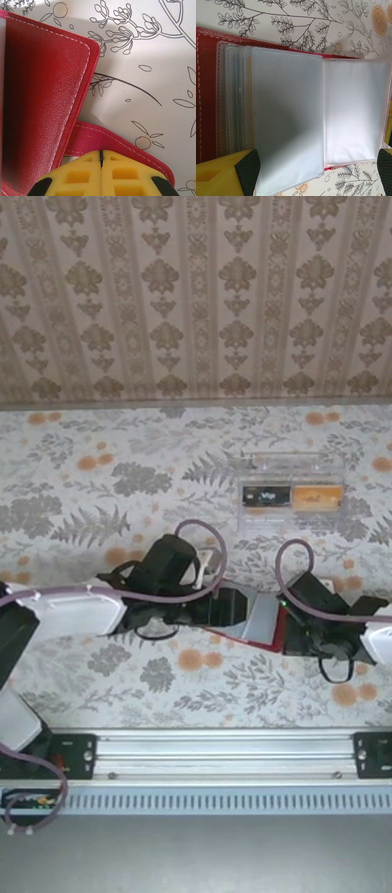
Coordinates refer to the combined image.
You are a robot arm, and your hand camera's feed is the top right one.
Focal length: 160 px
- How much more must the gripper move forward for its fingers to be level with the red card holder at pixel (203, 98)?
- 0.4 inches
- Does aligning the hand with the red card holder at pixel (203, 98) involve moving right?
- No
